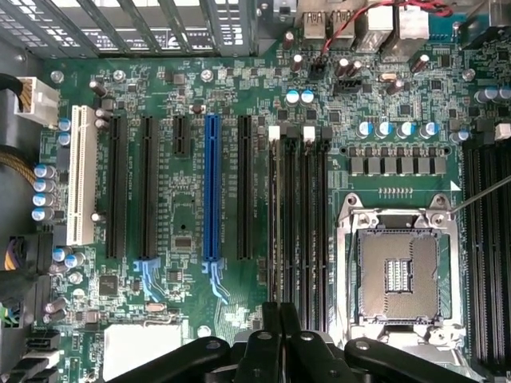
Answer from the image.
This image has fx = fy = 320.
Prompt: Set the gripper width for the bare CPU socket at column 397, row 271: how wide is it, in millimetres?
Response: 47mm

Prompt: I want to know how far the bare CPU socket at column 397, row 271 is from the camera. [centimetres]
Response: 19.5cm

